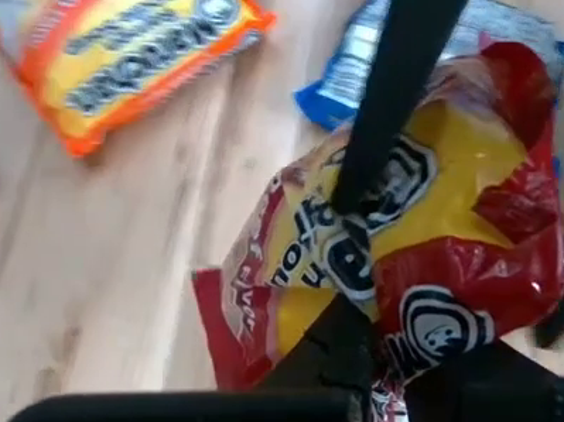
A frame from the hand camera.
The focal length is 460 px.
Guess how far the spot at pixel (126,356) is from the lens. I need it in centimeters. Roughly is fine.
23
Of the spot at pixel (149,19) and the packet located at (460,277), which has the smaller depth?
packet located at (460,277)
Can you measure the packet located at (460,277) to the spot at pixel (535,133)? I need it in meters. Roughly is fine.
0.03
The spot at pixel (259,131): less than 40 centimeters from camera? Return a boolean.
true
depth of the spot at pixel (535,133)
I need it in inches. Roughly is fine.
3
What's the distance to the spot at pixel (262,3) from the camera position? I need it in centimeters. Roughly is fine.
28
